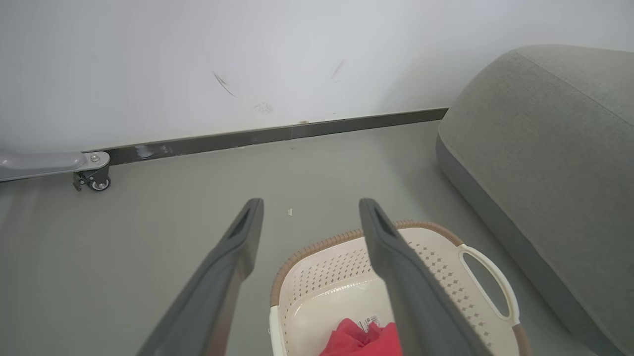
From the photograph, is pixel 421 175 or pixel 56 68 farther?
pixel 421 175

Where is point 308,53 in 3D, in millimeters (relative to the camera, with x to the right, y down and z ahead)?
(-19, -260, 528)

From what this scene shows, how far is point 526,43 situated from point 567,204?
0.616 metres

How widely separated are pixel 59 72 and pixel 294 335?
59.5 cm

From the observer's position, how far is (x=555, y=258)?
0.389 metres

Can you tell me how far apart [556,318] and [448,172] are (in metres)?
0.358

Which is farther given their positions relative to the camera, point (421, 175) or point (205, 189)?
point (421, 175)

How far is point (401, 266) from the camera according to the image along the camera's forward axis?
70 millimetres

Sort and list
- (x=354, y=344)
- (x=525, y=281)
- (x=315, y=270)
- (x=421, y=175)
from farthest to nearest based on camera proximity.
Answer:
(x=421, y=175) → (x=525, y=281) → (x=315, y=270) → (x=354, y=344)

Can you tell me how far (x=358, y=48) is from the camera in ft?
1.827

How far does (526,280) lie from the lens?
494 mm

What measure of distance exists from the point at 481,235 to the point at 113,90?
2.741 feet

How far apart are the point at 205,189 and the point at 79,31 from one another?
1.144 feet

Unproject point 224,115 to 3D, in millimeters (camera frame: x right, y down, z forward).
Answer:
(-221, -134, 578)

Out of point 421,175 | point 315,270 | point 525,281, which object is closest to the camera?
point 315,270

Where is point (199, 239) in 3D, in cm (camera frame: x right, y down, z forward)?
(-22.9, 13.1, 47.5)

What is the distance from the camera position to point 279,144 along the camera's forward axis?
67.7cm

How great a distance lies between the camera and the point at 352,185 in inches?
24.08

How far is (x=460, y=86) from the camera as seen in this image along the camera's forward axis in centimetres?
77.7

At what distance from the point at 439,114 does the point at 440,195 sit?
350mm

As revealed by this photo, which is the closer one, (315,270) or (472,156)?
(315,270)

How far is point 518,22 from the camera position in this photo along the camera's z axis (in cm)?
63.8

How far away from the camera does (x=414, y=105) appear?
77.8cm
